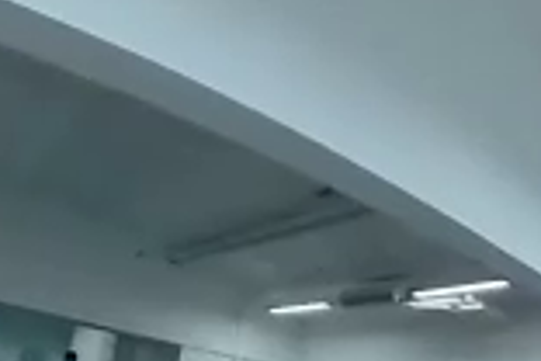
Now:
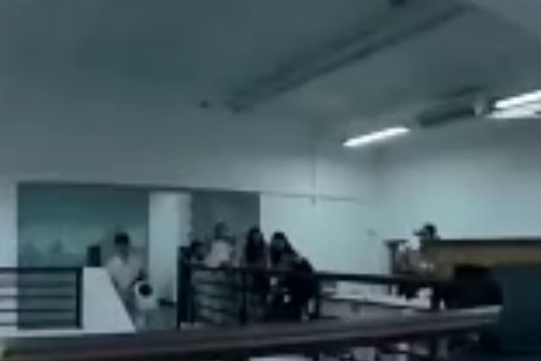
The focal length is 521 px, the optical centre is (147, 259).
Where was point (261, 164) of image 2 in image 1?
[187, 318]
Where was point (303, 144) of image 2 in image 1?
[230, 304]
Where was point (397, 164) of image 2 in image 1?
[317, 338]
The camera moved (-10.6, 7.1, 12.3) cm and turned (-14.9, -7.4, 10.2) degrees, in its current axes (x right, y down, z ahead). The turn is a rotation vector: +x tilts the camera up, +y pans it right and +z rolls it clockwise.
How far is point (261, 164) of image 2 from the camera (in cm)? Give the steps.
In image 1: (187, 318)
Lens distortion: small
With the camera's turn undone = (187, 318) rotated by (14.9, 7.4, -10.2) degrees = (254, 168)
Disparity in x = 254 - 261 = -7 px, too small to triangulate
Estimated depth ≈ 666.7 cm
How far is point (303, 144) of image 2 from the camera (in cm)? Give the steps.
In image 1: (230, 304)
Lens distortion: small
With the camera's turn undone = (230, 304) rotated by (14.9, 7.4, -10.2) degrees = (297, 145)
Disparity in x = 297 - 303 = -6 px, too small to triangulate
Estimated depth ≈ 665.6 cm
